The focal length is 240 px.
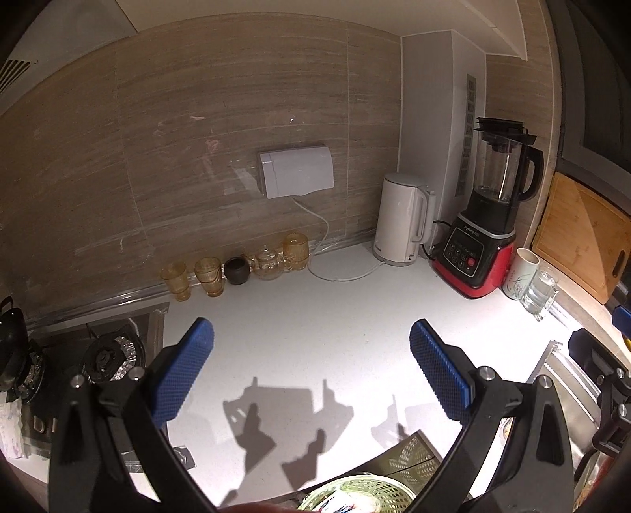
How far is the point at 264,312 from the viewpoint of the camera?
0.572 metres

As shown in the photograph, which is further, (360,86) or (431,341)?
(360,86)

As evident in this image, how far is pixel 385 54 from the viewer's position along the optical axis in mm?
520

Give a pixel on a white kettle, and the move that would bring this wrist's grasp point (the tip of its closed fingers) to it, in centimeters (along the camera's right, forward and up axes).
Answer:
(402, 220), offset (25.5, 50.7, 13.6)

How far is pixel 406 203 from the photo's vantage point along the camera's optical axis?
1.998ft

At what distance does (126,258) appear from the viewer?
53.3 centimetres

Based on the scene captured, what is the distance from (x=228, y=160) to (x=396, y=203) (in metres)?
0.452

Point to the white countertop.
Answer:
(316, 324)

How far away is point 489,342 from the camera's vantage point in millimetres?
440

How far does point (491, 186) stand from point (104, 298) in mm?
1156

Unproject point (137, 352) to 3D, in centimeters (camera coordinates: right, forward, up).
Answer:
(-40.7, 43.2, -22.4)

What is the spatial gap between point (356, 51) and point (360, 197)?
469 mm

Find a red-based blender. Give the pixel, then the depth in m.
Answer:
[485, 220], 0.507 m

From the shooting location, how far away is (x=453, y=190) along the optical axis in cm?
63.5

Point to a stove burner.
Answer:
(105, 359)

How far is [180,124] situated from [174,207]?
0.209m

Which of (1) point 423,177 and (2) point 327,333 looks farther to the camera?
(1) point 423,177

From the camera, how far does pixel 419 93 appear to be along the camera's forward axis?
1.821 ft

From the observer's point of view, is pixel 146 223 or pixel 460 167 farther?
pixel 460 167

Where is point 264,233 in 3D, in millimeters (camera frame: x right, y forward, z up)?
(-131, 685, 66)

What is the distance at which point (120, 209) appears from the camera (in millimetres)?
468
